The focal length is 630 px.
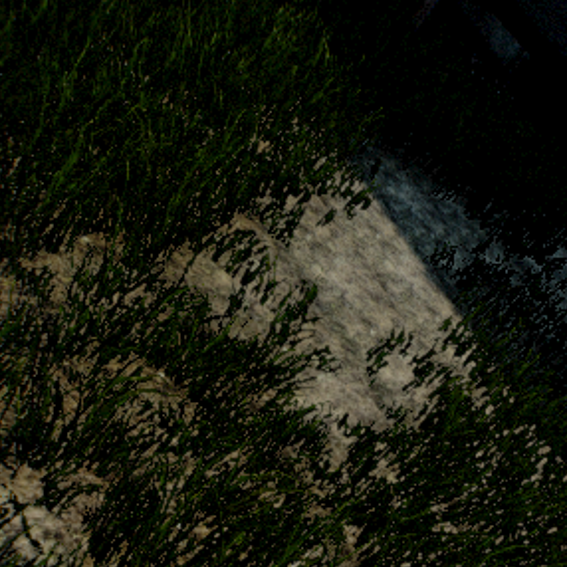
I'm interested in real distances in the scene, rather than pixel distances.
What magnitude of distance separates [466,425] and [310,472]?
1443 mm

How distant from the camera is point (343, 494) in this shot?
3691 mm

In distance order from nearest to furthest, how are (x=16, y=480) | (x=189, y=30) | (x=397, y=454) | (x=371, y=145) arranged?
(x=16, y=480) → (x=397, y=454) → (x=189, y=30) → (x=371, y=145)

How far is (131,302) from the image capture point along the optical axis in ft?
11.6

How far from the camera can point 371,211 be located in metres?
6.43

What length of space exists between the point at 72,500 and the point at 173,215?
1.96 meters

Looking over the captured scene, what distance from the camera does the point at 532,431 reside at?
16.3 ft

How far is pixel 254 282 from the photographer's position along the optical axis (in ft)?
15.2

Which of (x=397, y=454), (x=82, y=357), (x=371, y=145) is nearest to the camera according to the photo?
(x=82, y=357)

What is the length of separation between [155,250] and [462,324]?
9.42ft

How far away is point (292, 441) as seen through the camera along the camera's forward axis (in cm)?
368

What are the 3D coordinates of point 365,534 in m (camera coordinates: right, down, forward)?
(0.47, 1.43, 3.40)

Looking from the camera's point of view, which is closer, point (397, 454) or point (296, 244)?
point (397, 454)

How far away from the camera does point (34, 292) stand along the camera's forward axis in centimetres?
350

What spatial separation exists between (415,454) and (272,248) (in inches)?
75.6

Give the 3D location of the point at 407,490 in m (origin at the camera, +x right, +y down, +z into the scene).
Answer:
(0.79, 1.32, 3.81)

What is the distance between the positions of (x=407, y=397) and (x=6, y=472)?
2865 mm

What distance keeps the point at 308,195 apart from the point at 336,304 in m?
1.17

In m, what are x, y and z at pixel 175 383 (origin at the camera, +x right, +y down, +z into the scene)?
(-0.59, 0.58, 3.58)

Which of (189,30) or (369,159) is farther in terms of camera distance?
(369,159)

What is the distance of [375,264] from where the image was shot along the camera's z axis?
18.9 ft

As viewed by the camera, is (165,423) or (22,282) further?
(22,282)

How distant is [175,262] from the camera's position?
4314 millimetres
